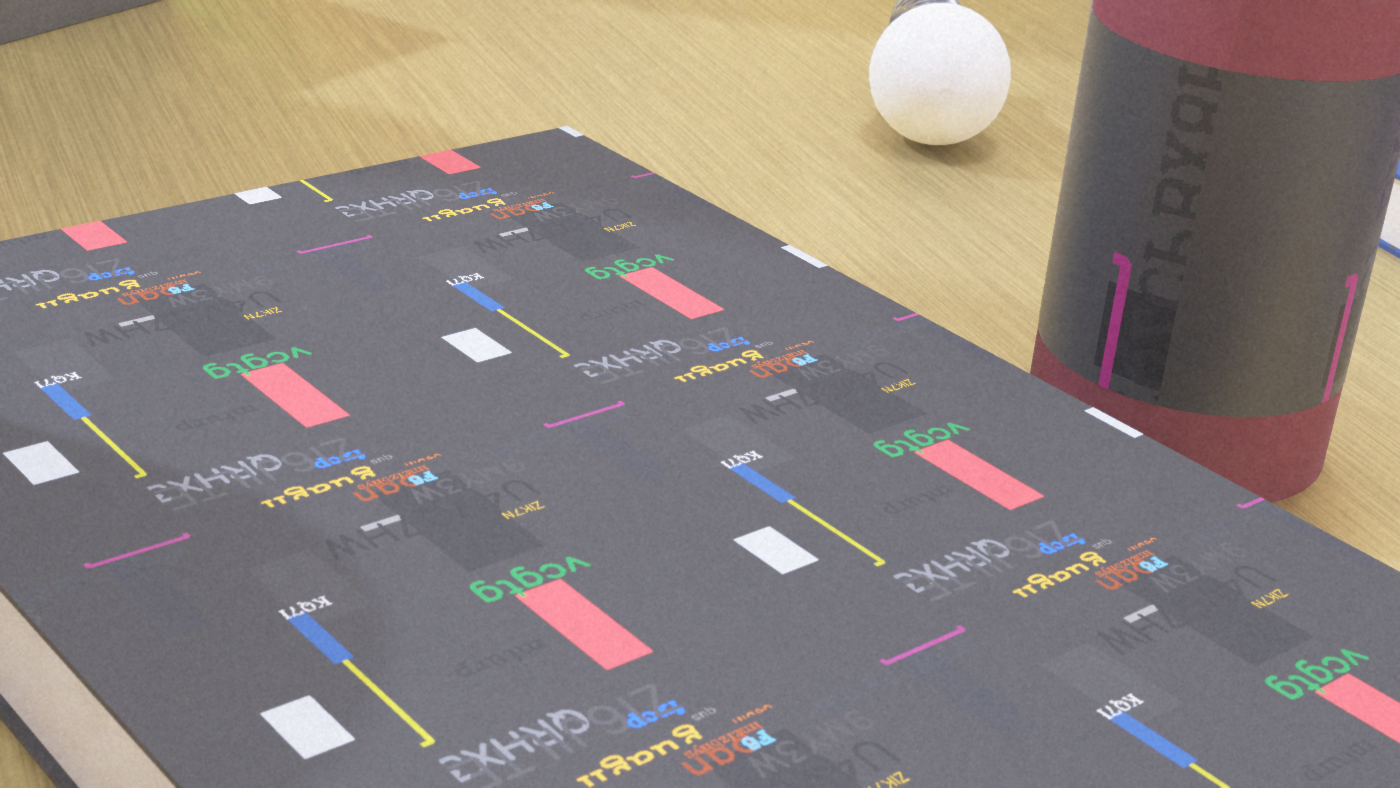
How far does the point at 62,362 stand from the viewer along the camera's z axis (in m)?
0.276

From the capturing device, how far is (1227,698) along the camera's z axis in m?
0.228

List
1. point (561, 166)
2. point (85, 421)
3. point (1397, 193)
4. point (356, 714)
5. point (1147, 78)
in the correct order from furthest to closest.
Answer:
point (1397, 193), point (561, 166), point (1147, 78), point (85, 421), point (356, 714)

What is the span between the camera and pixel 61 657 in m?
0.219

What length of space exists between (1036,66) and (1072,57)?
13 mm

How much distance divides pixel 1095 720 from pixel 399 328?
117 mm

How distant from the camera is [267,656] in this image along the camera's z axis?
8.71 inches

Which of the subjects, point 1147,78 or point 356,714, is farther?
point 1147,78

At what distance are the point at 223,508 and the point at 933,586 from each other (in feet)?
0.273

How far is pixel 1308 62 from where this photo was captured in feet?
0.904

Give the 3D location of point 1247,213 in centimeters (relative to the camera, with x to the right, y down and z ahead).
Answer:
(7.4, -2.4, 28.5)

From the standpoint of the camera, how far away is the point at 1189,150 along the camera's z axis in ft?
0.933

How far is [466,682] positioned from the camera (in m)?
0.220

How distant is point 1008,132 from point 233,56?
0.164 meters

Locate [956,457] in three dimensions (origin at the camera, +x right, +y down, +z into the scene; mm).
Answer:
(33, 8, 272)

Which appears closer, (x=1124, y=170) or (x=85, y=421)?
(x=85, y=421)

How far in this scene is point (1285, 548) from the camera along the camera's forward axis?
258 mm
